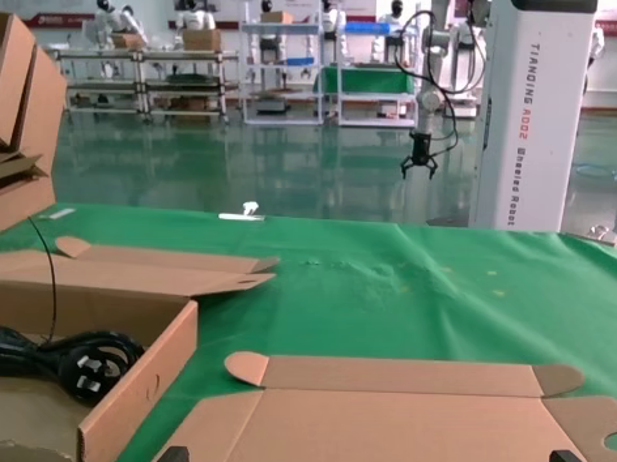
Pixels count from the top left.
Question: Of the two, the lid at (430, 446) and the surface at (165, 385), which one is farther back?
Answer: surface at (165, 385)

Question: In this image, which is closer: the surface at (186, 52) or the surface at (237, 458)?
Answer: surface at (237, 458)

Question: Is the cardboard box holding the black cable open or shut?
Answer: Open

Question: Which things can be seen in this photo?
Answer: Cardboard boxes, black cable, green cloth, shelves, robots, white column with lettering

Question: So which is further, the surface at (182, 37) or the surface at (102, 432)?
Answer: surface at (182, 37)

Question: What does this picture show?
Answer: A table covered in green cloth with cardboard boxes on it, in a large room with a shiny green floor, shelves and robots in the background.

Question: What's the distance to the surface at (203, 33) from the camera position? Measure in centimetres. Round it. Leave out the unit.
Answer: 605

